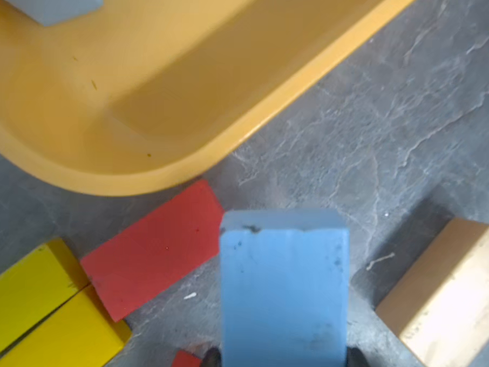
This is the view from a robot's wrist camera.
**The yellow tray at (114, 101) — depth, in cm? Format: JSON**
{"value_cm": 16.6}

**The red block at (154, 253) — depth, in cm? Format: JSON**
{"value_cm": 15.3}

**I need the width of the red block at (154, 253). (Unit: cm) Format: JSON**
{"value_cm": 2.9}

